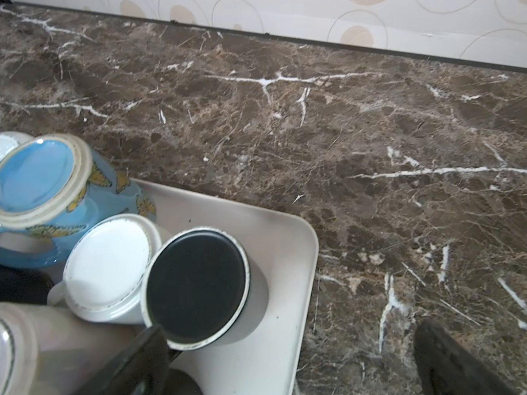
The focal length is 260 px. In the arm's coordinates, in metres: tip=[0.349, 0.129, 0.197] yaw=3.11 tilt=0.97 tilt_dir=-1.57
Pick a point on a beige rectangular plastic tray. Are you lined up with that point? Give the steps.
Beige rectangular plastic tray: at (243, 374)
Where the gripper would land, going straight down: (300, 339)
Gap right in the image ≈ -0.053 m
Gap up in the image ≈ -0.026 m
Image right, in the arm's axes = (cos(yaw), sin(yaw)) = (cos(3.11), sin(3.11)) = (-1.000, 0.032)
Image up, in the arm's axes = (-sin(yaw), cos(yaw)) = (-0.032, -1.000)
Move = gap right * image right + gap up * image up = -0.053 * (-1.000, 0.032) + (-0.026) * (-0.032, -1.000) = (0.054, 0.024) m
Target = tip + move = (0.349, 0.129) + (0.054, 0.024) = (0.403, 0.153) m
Length of the move = sqrt(0.054^2 + 0.024^2) = 0.059 m
Lined up (within 0.02 m)? 0.059 >= 0.02, so no
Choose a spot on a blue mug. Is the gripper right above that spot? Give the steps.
Blue mug: at (54, 189)
Where the gripper would land, going straight down: (300, 339)
Gap right in the image ≈ -0.188 m
Gap up in the image ≈ 0.099 m
Image right, in the arm's axes = (cos(yaw), sin(yaw)) = (cos(3.11), sin(3.11)) = (-1.000, 0.032)
Image up, in the arm's axes = (-sin(yaw), cos(yaw)) = (-0.032, -1.000)
Move = gap right * image right + gap up * image up = -0.188 * (-1.000, 0.032) + 0.099 * (-0.032, -1.000) = (0.185, -0.105) m
Target = tip + move = (0.349, 0.129) + (0.185, -0.105) = (0.534, 0.024) m
Length of the move = sqrt(0.185^2 + (-0.105)^2) = 0.213 m
Lined up (within 0.02 m)? 0.213 >= 0.02, so no
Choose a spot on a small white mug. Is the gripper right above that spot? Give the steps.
Small white mug: at (110, 256)
Where the gripper would land, going straight down: (300, 339)
Gap right in the image ≈ -0.154 m
Gap up in the image ≈ 0.058 m
Image right, in the arm's axes = (cos(yaw), sin(yaw)) = (cos(3.11), sin(3.11)) = (-1.000, 0.032)
Image up, in the arm's axes = (-sin(yaw), cos(yaw)) = (-0.032, -1.000)
Move = gap right * image right + gap up * image up = -0.154 * (-1.000, 0.032) + 0.058 * (-0.032, -1.000) = (0.152, -0.063) m
Target = tip + move = (0.349, 0.129) + (0.152, -0.063) = (0.501, 0.066) m
Length of the move = sqrt(0.152^2 + (-0.063)^2) = 0.165 m
Lined up (within 0.02 m)? 0.165 >= 0.02, so no
